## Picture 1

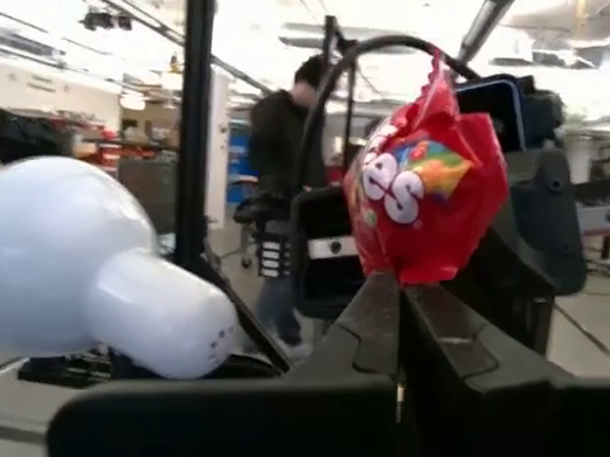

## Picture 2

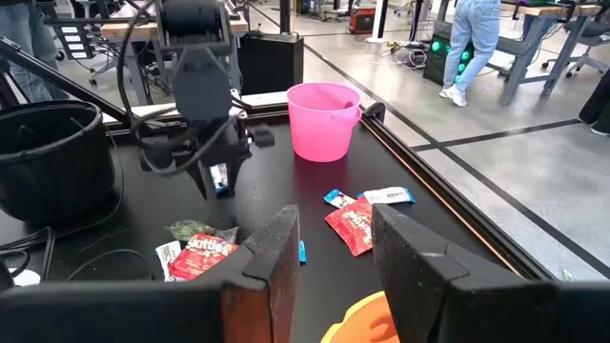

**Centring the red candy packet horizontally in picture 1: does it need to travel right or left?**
left

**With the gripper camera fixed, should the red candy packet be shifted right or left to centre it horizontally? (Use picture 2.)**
right

